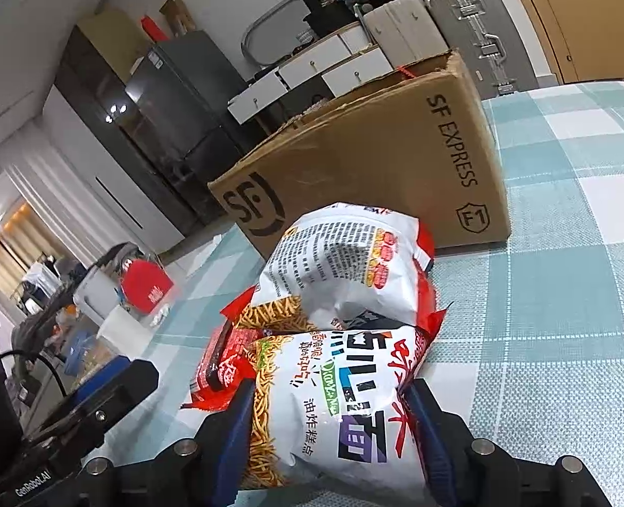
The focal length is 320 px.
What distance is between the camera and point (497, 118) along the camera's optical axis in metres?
0.302

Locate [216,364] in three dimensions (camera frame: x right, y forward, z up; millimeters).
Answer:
(-52, 157, -58)

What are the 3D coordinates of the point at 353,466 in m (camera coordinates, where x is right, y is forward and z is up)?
(0.012, 0.079, -0.063)

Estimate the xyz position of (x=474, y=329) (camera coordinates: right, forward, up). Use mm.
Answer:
(80, 138, -35)

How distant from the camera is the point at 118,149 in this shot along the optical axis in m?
2.447

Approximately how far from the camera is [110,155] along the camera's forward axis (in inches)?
99.17

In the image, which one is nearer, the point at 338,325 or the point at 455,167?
the point at 338,325

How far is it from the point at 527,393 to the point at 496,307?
5.1 cm

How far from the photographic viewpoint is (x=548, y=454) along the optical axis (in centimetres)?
7.4

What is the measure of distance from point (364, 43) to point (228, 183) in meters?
1.562

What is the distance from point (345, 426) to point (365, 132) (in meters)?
0.137

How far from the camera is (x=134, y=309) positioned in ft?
2.686

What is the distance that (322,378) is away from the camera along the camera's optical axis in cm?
9.7

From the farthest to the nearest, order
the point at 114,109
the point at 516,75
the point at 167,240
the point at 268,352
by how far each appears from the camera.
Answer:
the point at 167,240 > the point at 114,109 > the point at 516,75 > the point at 268,352

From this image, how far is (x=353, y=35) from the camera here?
1.343 meters

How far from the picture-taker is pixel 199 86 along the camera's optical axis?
182.7cm

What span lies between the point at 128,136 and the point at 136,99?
1.625 feet

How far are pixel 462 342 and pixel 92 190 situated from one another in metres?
3.880

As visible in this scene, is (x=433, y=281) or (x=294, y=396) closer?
(x=294, y=396)

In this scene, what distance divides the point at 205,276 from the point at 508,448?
42.1 cm

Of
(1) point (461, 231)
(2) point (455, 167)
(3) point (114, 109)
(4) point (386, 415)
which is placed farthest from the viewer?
(3) point (114, 109)

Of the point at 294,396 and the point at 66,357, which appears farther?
the point at 66,357

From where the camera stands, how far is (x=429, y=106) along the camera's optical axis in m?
0.132
